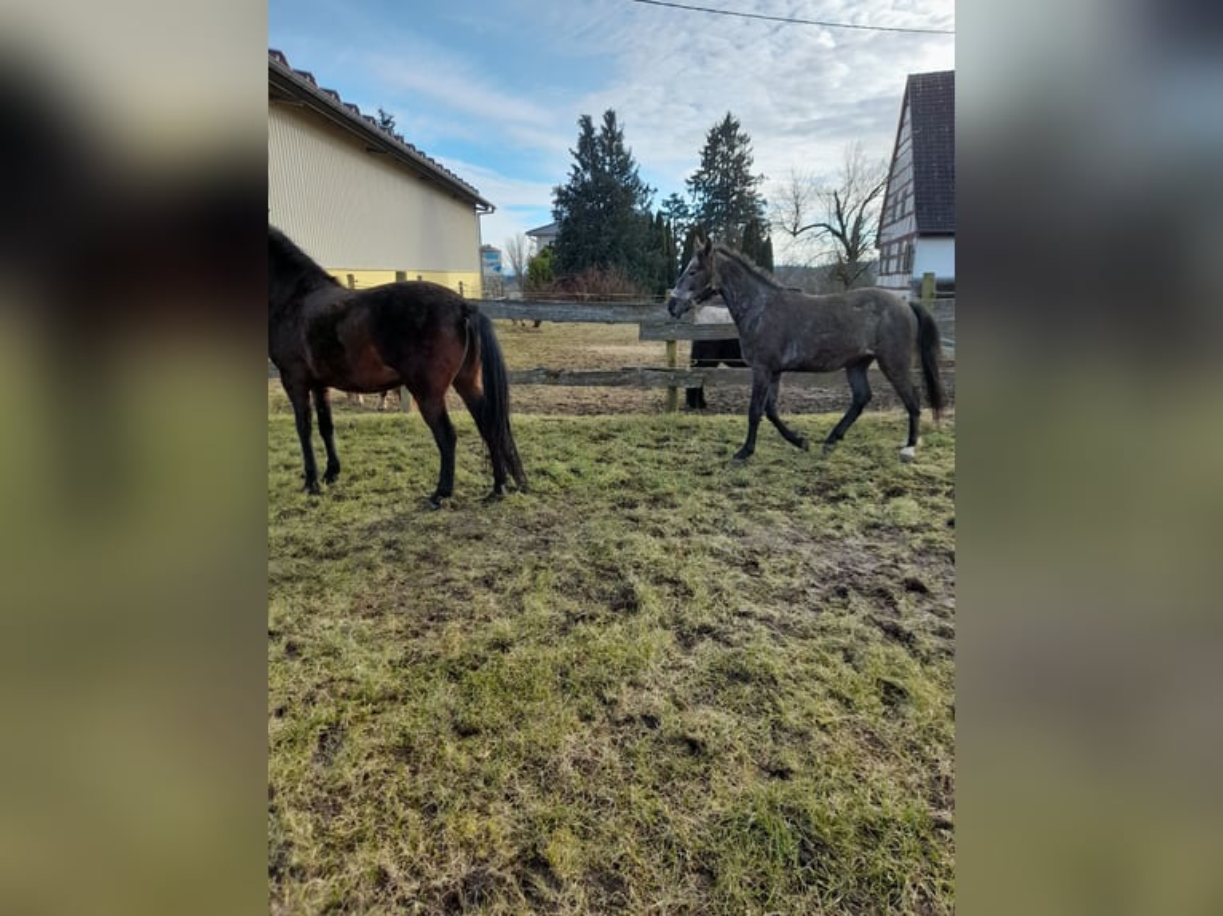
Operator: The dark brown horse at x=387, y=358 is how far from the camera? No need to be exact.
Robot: 4.4 metres
